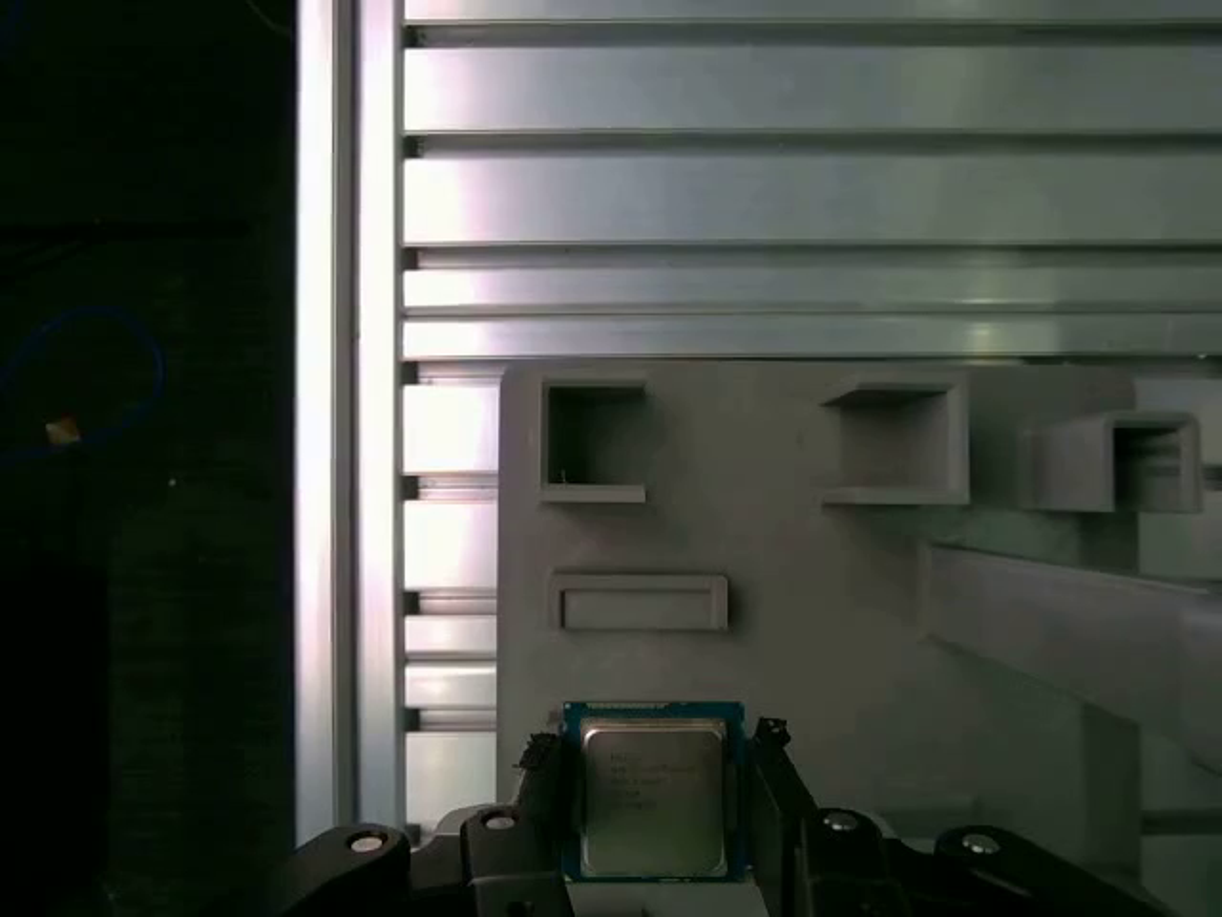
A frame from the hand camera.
For the grey fixture block at (x=1066, y=476), is its width over 1 cm?
A. No
B. Yes
=> B
How far is the grey fixture block at (x=1066, y=476) from where the picture was taken?
A. 10.8 cm
B. 23.4 cm
=> B
